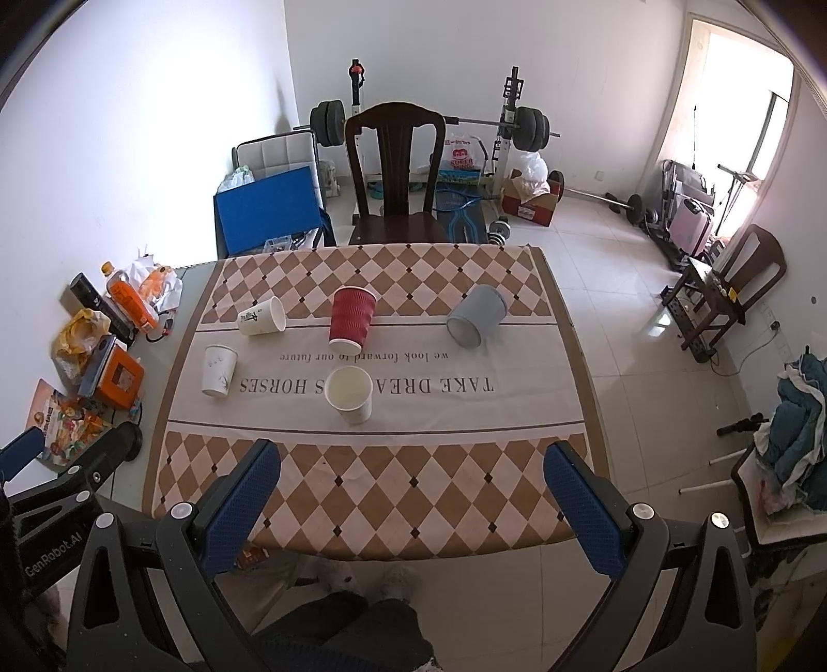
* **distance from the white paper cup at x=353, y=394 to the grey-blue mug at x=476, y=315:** 25.7 centimeters
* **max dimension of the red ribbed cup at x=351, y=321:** 12.7 centimeters
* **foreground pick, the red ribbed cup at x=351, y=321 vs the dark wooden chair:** The red ribbed cup
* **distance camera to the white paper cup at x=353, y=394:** 48.9 centimeters
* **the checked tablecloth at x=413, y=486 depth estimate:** 47.6 centimeters
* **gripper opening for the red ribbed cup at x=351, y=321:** 7.3 centimeters
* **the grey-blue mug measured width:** 8.3 centimeters
